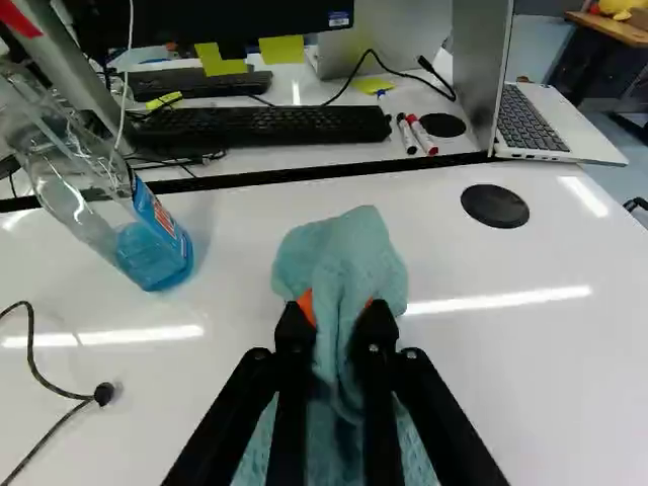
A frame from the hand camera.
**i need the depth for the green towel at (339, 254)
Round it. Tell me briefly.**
Estimated at 5 inches.

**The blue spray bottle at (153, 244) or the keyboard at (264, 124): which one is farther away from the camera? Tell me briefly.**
The keyboard sits farther back.

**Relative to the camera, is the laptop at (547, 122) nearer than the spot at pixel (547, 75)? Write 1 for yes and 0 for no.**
1

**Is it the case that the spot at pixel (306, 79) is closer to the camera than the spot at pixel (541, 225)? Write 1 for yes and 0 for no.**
0

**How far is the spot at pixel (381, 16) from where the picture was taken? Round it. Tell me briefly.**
19 inches.

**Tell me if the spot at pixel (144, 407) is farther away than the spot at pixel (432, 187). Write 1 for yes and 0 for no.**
0

